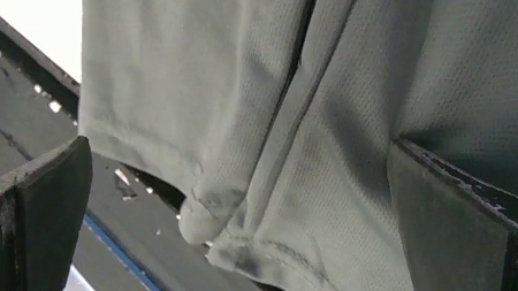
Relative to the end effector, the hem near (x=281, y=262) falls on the right.
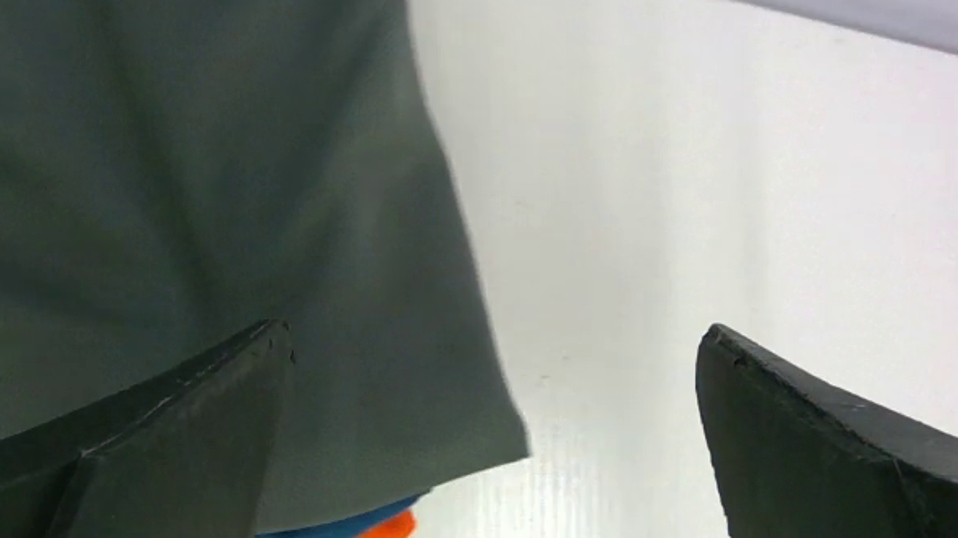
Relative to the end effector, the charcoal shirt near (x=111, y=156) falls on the left.
